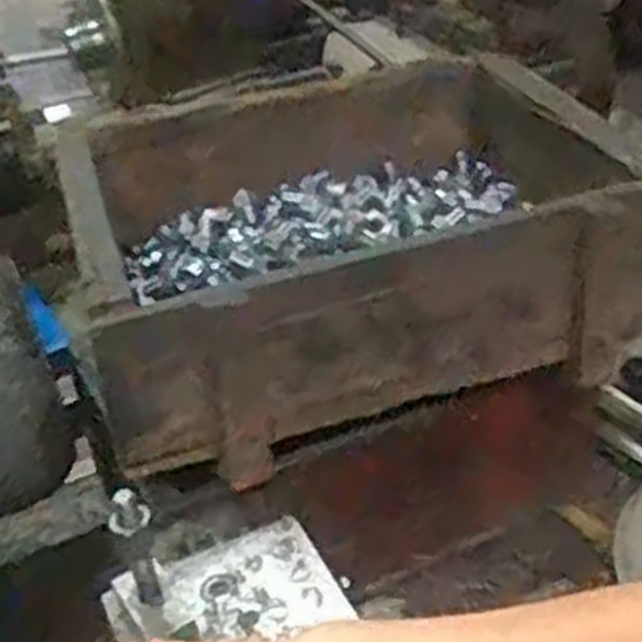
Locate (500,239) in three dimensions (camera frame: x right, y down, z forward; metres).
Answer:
(0.115, -0.052, 0.663)

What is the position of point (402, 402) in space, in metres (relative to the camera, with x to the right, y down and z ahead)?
(0.055, 0.055, 0.710)

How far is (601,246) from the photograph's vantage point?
681 mm

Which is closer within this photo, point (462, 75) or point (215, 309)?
point (215, 309)

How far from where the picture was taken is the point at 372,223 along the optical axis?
2.601 feet

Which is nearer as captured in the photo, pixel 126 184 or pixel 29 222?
pixel 126 184

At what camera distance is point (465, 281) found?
2.223 feet

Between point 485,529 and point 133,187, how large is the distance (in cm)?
41.3

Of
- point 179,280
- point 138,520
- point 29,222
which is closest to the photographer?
point 138,520

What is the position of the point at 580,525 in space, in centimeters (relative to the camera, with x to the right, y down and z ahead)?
(21.3, 16.7, 85.7)

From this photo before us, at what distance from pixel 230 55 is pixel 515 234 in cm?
76.9

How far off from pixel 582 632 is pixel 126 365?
0.363 meters

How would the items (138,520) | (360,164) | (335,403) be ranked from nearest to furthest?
(138,520) < (335,403) < (360,164)

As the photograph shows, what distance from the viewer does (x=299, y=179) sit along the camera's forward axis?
936 millimetres

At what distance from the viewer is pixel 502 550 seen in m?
0.813

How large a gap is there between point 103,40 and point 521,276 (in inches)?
32.98

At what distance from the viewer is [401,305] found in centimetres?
66.7

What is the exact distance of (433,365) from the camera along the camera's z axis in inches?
27.78

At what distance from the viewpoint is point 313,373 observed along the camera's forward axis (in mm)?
669

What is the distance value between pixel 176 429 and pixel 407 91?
1.344 ft

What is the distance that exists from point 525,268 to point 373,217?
6.17 inches

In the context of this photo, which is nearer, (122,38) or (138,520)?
(138,520)

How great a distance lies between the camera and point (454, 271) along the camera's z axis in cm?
66.9
